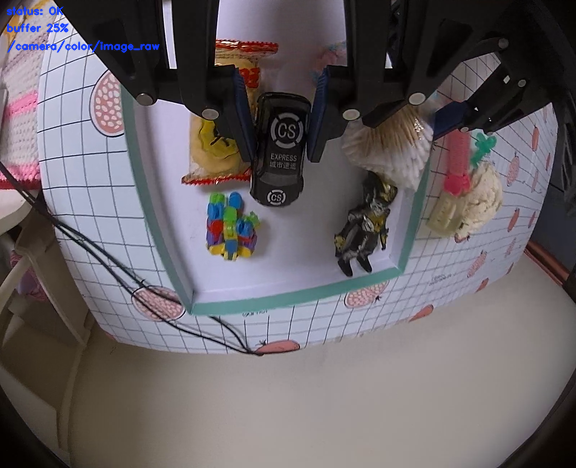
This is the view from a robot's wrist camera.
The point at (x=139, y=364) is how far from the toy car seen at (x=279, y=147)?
0.400 meters
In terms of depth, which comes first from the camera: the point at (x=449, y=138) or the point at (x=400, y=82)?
the point at (x=400, y=82)
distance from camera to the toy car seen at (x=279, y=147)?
0.117 meters
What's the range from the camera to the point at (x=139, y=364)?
0.247 meters
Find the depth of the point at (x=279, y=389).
0.264 meters
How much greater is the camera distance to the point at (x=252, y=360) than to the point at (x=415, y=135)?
0.182 meters
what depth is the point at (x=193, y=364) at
0.280 meters
